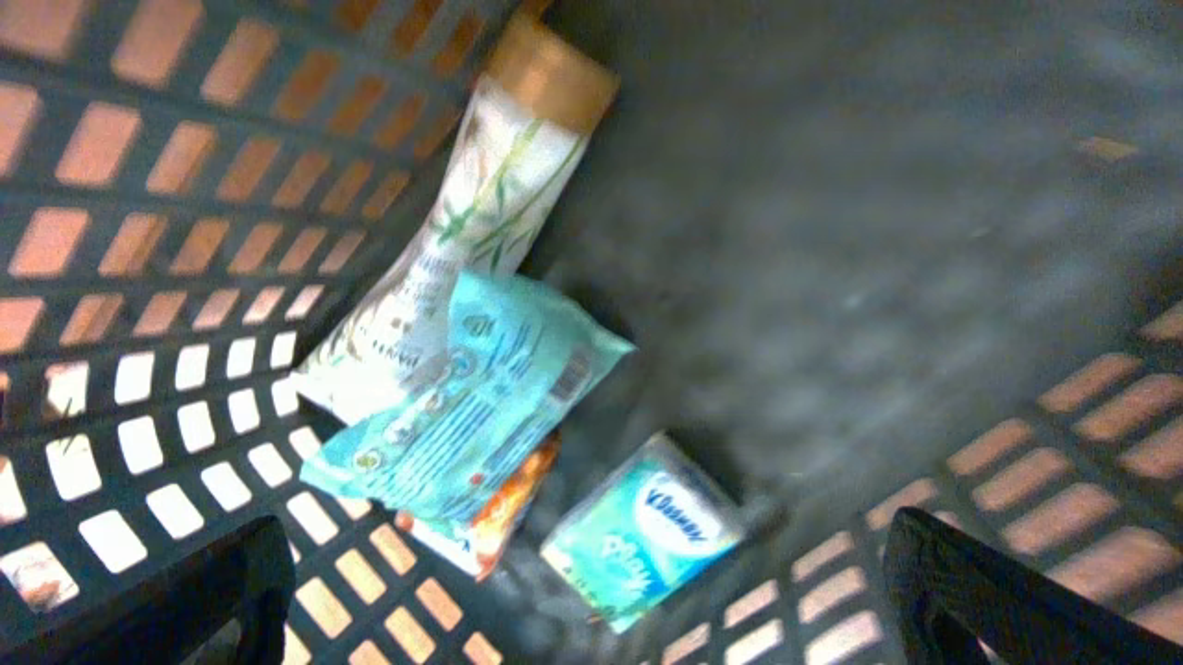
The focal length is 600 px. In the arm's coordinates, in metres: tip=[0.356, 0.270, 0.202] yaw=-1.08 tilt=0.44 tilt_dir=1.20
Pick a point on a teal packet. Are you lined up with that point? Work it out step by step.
Teal packet: at (429, 455)
Spot straight below the gripper: (713, 360)
Offset right in the image ≈ -0.117 m
Offset up in the image ≈ -0.042 m
Image right, in the arm's axes = (cos(yaw), sin(yaw)) = (cos(-1.08), sin(-1.08)) = (0.471, -0.882)
Image up, in the arm's axes = (-sin(yaw), cos(yaw)) = (0.882, 0.471)
Move = offset right × image right + offset up × image up = -0.117 × (0.471, -0.882) + (-0.042) × (0.882, 0.471) = (-0.092, 0.083) m
New position = tip + move = (0.356, 0.270) + (-0.092, 0.083) = (0.264, 0.353) m
Distance to move = √((-0.092)² + 0.083²) = 0.124 m
Lined up (within 0.02 m)? 0.124 ≥ 0.02, so no
